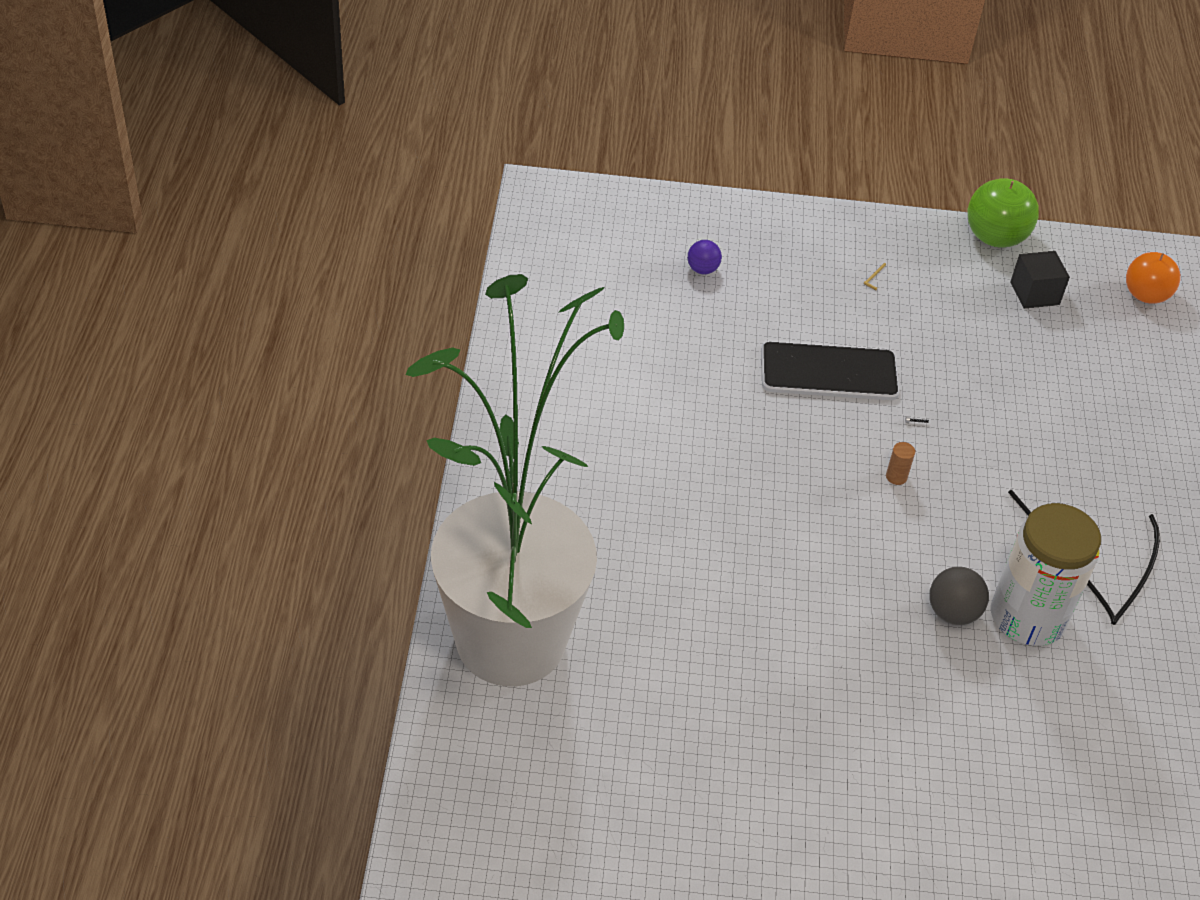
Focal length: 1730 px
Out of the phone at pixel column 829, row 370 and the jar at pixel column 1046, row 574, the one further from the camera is the phone.
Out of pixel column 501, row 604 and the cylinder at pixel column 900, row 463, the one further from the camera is the cylinder at pixel column 900, row 463.
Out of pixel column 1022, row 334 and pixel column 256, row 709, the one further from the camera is pixel column 256, row 709.
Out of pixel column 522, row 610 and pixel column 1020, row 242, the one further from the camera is pixel column 1020, row 242.
